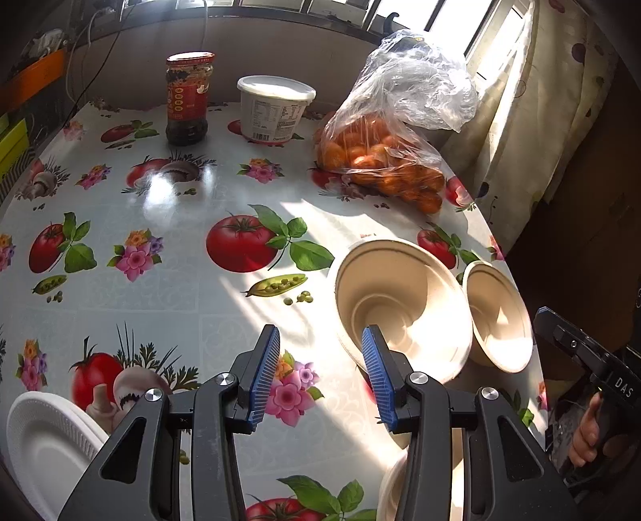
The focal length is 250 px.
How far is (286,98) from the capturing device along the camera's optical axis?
268 millimetres

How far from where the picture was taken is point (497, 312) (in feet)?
0.825

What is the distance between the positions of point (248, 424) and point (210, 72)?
367 mm

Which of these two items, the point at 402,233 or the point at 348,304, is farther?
the point at 402,233

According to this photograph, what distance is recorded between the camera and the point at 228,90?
39.9 cm

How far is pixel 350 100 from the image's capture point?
26.7 cm

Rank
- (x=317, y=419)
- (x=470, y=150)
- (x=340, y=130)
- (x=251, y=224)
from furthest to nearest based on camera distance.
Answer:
1. (x=470, y=150)
2. (x=340, y=130)
3. (x=251, y=224)
4. (x=317, y=419)

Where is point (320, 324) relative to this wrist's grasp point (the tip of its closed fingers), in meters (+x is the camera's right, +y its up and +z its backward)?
(0.002, -0.012, -0.073)

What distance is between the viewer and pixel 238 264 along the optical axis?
0.212 metres

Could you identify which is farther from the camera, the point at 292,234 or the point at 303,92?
the point at 303,92

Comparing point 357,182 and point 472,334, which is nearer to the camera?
point 472,334

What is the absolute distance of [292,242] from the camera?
0.796ft

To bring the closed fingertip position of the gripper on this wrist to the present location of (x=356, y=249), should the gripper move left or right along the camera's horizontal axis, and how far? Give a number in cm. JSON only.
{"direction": "right", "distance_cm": 3.0}

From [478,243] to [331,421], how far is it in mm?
347

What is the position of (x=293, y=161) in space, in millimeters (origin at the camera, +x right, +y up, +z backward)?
(-37, 153, -326)

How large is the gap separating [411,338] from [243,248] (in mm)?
178

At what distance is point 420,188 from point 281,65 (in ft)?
1.296

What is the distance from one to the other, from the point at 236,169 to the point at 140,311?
206 mm

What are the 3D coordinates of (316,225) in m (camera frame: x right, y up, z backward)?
(-0.003, 0.048, -0.265)

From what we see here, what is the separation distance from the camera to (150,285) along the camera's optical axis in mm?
174

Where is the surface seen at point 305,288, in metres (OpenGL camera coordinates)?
(-0.012, -0.017, -0.218)

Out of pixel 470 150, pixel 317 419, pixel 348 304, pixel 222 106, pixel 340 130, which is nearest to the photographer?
pixel 317 419

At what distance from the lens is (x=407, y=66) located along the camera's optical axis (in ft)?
0.681

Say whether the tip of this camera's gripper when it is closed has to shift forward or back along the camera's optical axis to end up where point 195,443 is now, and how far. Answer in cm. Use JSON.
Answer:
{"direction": "back", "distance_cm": 8.3}

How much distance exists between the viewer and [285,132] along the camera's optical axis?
33.0cm

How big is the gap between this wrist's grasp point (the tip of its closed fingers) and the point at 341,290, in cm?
6.1

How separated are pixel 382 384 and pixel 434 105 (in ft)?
0.891
